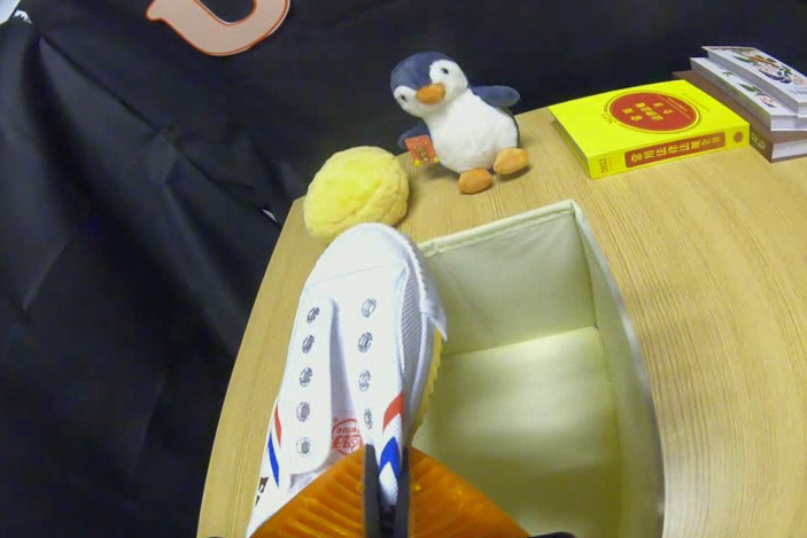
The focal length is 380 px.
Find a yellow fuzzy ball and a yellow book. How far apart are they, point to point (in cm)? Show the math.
Yellow fuzzy ball: pixel (356, 192), depth ~ 46.7 cm
Yellow book: pixel (650, 129), depth ~ 34.9 cm
Difference across the image ~ 38.9 cm
Depth difference = 46.7 - 34.9 = 11.8 cm
Straight-line distance = sqrt(difference across the image**2 + depth difference**2) = sqrt(38.9**2 + 11.8**2) = 40.7 cm
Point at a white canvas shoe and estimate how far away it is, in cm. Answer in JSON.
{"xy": [350, 350], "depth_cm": 16.1}
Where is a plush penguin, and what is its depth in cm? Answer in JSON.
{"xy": [459, 123], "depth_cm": 43.1}
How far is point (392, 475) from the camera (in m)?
0.115
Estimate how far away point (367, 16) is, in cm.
49.4
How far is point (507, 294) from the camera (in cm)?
26.6
